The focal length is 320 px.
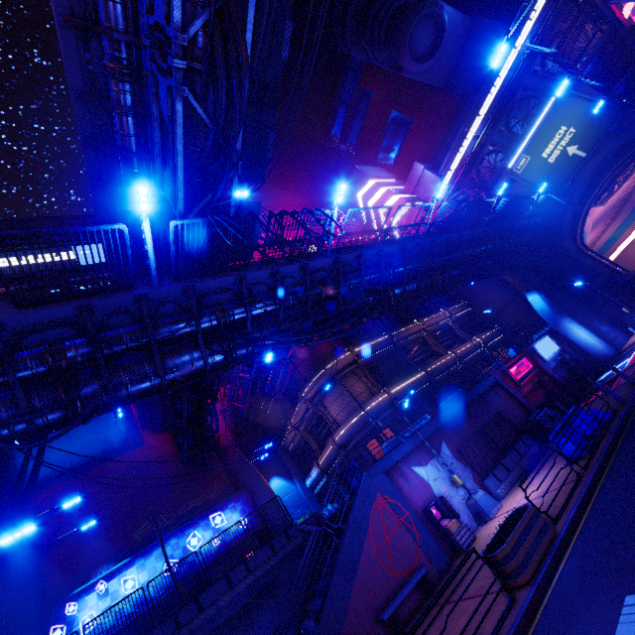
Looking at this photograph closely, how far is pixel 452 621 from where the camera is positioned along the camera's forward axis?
29.1ft

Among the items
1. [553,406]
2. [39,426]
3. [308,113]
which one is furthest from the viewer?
[308,113]

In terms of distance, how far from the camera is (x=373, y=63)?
49.5 metres

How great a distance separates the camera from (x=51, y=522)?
20.9 meters

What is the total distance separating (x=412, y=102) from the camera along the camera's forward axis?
161 ft

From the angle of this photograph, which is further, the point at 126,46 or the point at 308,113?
the point at 308,113

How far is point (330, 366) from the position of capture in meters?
26.7

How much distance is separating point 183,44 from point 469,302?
1510 inches

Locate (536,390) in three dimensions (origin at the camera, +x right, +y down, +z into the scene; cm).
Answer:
(1631, 544, 2367)

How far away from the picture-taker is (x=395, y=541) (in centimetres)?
1307

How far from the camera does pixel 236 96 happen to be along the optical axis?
25.8 ft

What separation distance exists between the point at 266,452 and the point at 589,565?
30.4 metres

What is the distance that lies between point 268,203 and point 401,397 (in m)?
66.7

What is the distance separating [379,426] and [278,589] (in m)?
9.55

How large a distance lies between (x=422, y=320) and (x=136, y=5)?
30.6m

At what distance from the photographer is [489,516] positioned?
13.9 m

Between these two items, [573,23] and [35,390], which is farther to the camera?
[573,23]

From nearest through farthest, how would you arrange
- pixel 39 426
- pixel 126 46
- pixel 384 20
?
pixel 39 426, pixel 126 46, pixel 384 20

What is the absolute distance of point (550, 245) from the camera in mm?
32531

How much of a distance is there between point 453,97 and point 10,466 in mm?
62113

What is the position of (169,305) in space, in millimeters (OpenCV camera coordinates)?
(-5219, -436, 11172)

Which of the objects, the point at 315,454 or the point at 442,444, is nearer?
the point at 442,444

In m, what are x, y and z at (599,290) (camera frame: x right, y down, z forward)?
(26.96, -2.61, 30.33)
